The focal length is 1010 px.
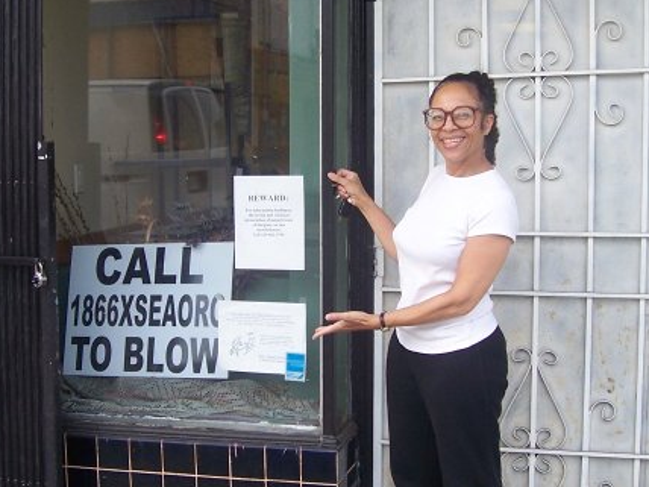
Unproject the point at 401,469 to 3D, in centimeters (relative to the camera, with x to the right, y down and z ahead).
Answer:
(27, 80, 359)

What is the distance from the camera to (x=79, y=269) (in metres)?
4.26

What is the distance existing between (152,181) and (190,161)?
0.20 metres

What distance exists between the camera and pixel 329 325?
361 cm

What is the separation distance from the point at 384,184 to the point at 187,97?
908 millimetres

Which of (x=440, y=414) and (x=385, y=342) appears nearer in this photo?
(x=440, y=414)

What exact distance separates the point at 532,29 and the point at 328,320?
53.4 inches

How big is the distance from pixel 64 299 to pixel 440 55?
1862 millimetres

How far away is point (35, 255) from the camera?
12.7ft

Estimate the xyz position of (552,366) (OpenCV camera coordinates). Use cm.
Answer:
(86, 46, 387)

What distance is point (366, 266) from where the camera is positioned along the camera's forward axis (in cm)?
399

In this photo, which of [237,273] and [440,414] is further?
[237,273]

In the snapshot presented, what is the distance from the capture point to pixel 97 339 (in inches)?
166

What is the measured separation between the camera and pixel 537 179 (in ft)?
12.5

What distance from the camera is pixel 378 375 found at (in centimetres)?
402

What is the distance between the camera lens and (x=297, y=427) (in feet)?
12.9

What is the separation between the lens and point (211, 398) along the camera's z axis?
4.11 metres

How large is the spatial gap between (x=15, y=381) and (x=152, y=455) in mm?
613

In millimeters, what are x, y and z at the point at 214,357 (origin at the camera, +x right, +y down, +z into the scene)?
(-448, 462, 4102)

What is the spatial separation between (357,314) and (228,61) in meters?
1.33
